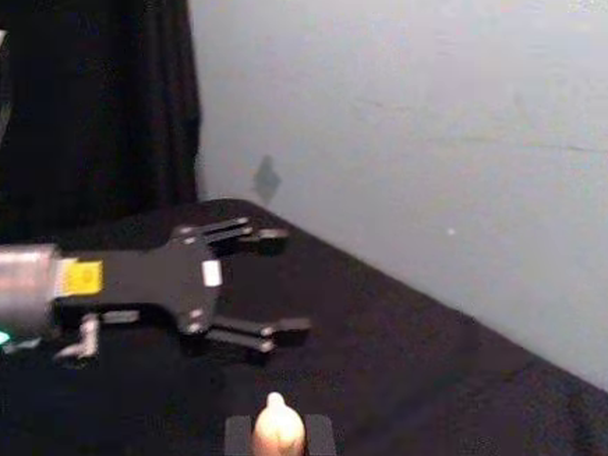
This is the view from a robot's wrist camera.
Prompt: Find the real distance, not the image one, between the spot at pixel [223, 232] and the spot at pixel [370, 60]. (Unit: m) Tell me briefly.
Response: About 0.302m.

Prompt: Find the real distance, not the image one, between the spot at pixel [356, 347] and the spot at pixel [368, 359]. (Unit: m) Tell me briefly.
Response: About 0.019m.

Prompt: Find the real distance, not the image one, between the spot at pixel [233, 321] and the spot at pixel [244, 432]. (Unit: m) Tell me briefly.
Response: About 0.168m.

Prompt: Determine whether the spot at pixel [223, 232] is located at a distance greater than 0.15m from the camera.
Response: yep

